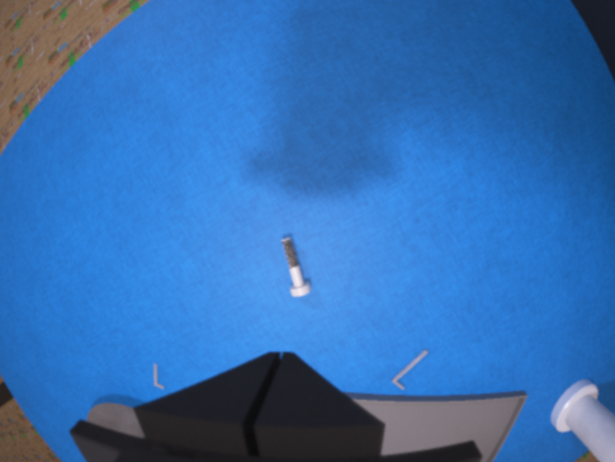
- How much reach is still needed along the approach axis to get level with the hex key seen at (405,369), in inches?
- 7 in
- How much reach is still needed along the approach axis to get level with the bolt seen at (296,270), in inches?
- 7 in
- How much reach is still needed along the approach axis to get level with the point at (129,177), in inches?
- 8 in
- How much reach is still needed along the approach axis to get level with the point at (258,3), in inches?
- 8 in
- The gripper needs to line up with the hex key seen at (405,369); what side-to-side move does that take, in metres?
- Right: 0.10 m
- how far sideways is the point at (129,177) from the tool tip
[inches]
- Left: 7 in
